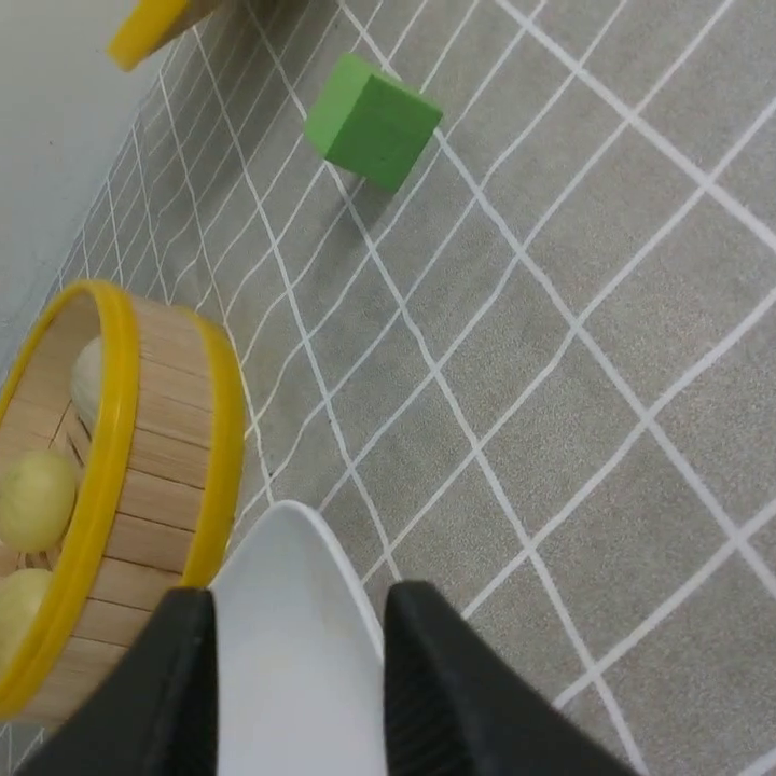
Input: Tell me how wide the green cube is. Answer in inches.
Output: Approximately 1.9 inches
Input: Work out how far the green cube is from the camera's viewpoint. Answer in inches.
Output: Approximately 14.8 inches
